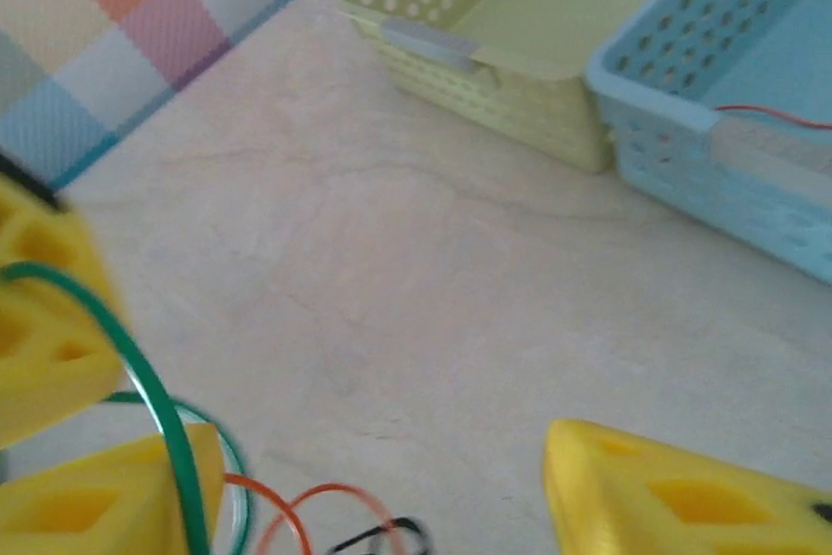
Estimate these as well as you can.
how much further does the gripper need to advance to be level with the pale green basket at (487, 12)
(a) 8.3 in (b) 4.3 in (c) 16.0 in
c
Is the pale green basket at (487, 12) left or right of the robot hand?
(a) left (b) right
b
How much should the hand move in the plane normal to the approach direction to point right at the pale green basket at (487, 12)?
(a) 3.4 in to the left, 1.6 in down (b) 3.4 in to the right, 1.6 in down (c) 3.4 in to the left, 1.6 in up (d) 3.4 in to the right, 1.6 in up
d
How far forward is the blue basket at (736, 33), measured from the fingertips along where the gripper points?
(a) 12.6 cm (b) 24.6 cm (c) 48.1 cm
b
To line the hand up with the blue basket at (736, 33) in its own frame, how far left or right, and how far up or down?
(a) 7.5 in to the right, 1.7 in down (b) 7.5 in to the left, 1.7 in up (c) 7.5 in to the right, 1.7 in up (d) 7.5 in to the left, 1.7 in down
c
